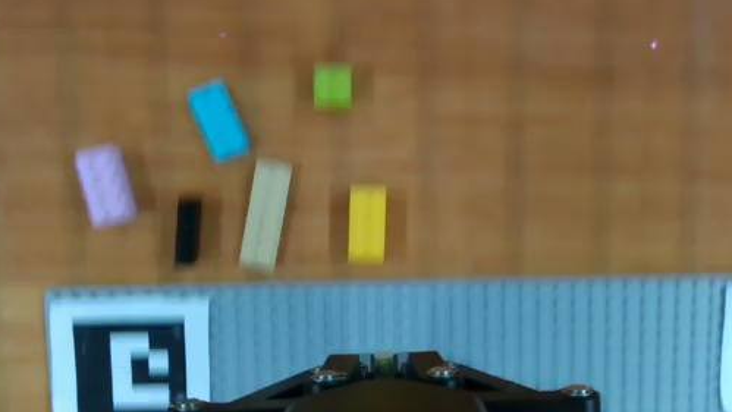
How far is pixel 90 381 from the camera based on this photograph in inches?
11.92

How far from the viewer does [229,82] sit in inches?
11.40

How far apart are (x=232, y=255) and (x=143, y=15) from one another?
110mm

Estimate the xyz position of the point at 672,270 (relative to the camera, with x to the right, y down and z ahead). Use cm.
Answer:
(13.8, 2.9, 29.5)

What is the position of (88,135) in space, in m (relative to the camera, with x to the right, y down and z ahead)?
(-0.120, -0.031, 0.293)

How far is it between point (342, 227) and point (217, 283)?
0.06m

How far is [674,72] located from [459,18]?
0.10 m

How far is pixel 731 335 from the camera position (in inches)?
11.68

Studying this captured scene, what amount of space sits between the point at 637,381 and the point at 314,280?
15.3 centimetres

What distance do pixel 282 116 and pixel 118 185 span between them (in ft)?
0.25

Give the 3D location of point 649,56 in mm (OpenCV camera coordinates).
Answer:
(124, -65, 285)

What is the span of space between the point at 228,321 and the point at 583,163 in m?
0.17

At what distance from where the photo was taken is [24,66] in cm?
29.0

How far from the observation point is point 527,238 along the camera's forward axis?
294 millimetres

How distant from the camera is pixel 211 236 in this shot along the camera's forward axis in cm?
29.7

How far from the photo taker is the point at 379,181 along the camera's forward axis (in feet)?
0.96

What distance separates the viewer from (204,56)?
0.29 meters

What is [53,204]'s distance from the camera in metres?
0.30
